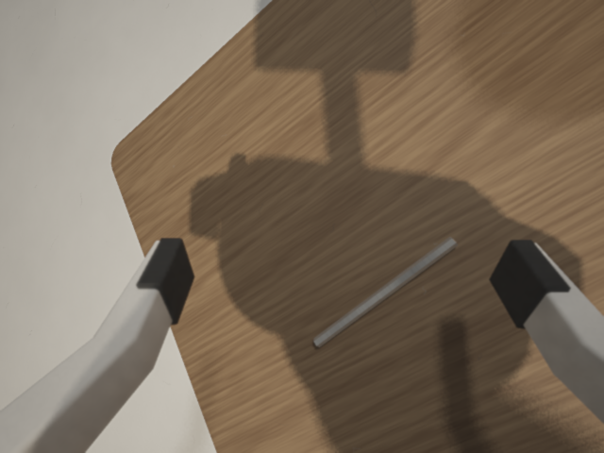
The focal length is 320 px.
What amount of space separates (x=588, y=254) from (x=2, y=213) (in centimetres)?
36.1

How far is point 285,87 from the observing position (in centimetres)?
16.6

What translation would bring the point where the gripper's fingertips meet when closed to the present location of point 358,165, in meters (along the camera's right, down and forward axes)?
(0.014, -0.037, 0.055)

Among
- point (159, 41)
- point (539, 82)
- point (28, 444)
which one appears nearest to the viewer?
point (28, 444)

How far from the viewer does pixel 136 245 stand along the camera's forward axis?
19.0cm

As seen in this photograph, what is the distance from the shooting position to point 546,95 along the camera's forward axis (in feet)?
0.397

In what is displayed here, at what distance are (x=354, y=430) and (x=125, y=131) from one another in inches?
8.45

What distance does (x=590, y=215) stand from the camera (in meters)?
0.111

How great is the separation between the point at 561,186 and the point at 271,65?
14.3cm

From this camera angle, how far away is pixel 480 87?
0.130 metres

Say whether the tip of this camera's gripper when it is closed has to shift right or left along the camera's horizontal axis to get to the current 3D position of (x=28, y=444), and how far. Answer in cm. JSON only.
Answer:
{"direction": "left", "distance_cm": 5.4}

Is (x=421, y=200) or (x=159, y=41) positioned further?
(x=159, y=41)

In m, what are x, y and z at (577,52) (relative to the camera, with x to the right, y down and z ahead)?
(0.103, -0.065, 0.119)

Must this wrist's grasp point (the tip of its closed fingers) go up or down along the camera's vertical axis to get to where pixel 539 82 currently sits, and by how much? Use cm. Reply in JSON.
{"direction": "up", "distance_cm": 6.5}

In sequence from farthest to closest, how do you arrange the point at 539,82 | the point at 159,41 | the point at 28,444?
1. the point at 159,41
2. the point at 539,82
3. the point at 28,444

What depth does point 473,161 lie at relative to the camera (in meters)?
0.127

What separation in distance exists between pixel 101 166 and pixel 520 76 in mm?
237

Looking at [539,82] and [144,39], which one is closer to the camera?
[539,82]

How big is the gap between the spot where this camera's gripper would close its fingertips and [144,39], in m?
0.217

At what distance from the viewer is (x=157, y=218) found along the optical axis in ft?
0.613

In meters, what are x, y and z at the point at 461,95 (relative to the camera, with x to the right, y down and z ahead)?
(0.067, -0.054, 0.132)

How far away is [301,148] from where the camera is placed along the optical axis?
15.7 centimetres

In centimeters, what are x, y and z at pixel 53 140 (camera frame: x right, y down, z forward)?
(-18.5, -6.4, 23.6)

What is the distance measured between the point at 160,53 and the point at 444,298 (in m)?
0.218

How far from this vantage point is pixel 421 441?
121 mm

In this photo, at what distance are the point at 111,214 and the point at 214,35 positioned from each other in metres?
0.127
